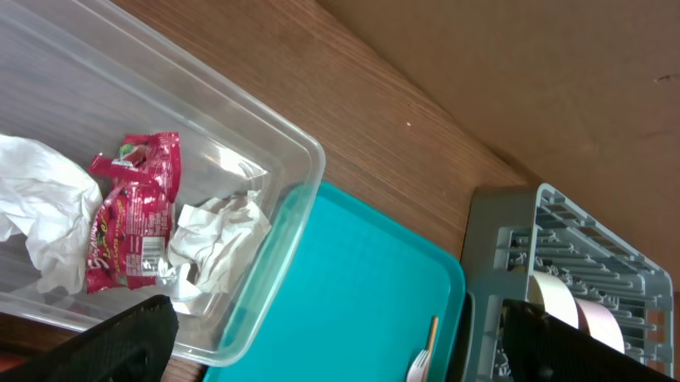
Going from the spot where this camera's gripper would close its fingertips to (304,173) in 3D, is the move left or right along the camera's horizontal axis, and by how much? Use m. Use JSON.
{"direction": "left", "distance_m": 0.031}

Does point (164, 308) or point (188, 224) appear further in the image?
point (188, 224)

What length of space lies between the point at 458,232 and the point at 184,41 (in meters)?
0.439

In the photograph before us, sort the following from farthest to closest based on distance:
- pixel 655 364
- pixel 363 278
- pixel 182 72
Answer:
pixel 655 364 → pixel 363 278 → pixel 182 72

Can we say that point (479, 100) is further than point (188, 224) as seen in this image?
Yes

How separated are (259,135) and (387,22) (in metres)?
0.232

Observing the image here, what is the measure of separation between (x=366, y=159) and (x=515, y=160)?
11.98 inches

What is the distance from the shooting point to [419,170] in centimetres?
49.9

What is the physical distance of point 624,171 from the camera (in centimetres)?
51.8

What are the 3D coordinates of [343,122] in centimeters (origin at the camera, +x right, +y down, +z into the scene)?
(0.3, -8.8, 43.9)

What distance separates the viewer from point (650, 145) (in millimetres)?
456

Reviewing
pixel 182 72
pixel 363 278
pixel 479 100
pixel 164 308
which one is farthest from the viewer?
pixel 479 100

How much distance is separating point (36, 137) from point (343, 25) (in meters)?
0.355

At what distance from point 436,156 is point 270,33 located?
287 mm

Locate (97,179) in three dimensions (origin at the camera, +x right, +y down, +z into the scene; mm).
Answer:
(-205, -10, 287)

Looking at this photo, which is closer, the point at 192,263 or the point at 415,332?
the point at 192,263

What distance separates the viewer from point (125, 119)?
31.1 centimetres

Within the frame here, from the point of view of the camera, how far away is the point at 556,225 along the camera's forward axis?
577 millimetres

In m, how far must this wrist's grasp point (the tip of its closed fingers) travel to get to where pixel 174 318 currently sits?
0.045

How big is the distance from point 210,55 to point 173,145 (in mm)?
122

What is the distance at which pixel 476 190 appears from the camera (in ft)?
1.835

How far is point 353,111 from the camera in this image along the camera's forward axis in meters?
0.449

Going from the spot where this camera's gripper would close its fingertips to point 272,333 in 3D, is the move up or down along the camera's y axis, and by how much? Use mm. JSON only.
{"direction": "down", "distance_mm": 114}

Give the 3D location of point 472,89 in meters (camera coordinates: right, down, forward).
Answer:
(0.183, -0.143, 0.481)

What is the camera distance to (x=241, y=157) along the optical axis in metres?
0.365

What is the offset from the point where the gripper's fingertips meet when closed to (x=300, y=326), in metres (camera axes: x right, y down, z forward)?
(-0.044, 0.112, 0.279)

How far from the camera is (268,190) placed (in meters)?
0.376
